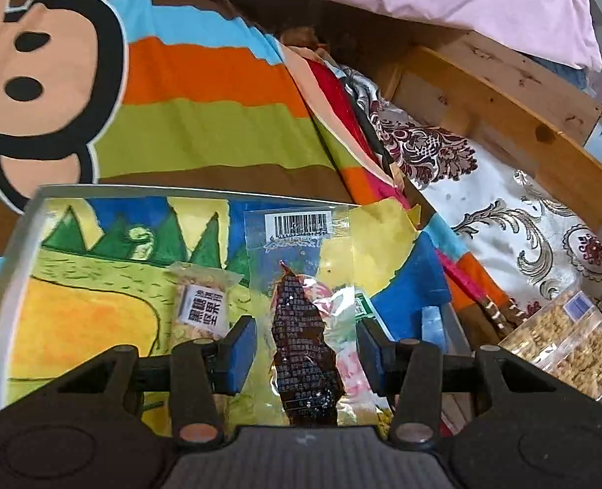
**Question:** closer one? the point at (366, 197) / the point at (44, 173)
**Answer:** the point at (44, 173)

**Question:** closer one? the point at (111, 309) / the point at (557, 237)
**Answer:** the point at (111, 309)

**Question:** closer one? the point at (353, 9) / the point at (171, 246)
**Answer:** the point at (171, 246)

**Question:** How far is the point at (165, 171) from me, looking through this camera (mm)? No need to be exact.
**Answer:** about 321 mm

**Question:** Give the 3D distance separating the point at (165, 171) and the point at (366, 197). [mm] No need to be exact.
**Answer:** about 210 mm

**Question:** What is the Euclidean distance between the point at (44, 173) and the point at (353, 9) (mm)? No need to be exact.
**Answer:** about 654 mm

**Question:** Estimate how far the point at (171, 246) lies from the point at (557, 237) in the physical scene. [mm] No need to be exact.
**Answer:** about 409 mm

